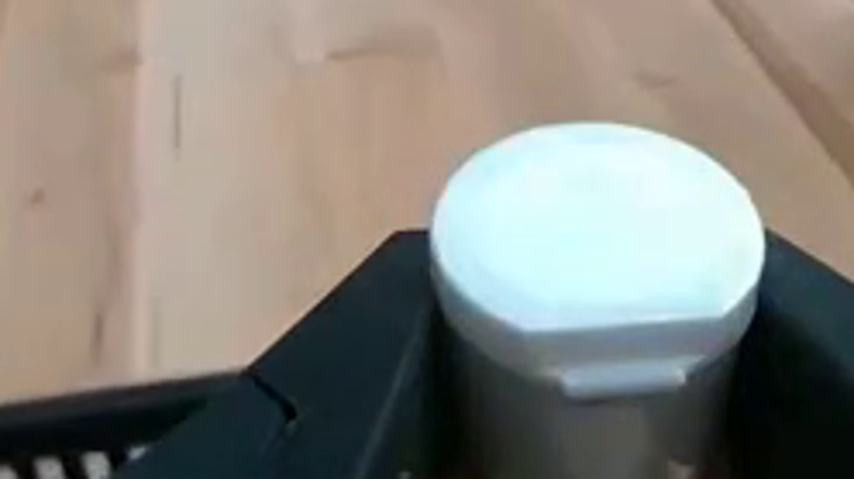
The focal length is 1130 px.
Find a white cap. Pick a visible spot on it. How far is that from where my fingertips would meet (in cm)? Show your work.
Where the fingertips would meet: at (604, 290), depth ≈ 10.9 cm
White cap: at (594, 315), depth ≈ 8.3 cm
Forward = object depth - fingertip depth = 8.3 - 10.9 = -2.6 cm
Right of the fingertips ≈ -0.3 cm
Down from the fingertips ≈ -0.2 cm
Straight-line distance = sqrt(forward^2 + right^2 + down^2) = sqrt((-2.6)^2 + (-0.3)^2 + (-0.2)^2) = 2.6 cm
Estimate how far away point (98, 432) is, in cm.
16.7
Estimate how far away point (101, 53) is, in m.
0.345
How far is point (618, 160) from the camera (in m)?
0.098
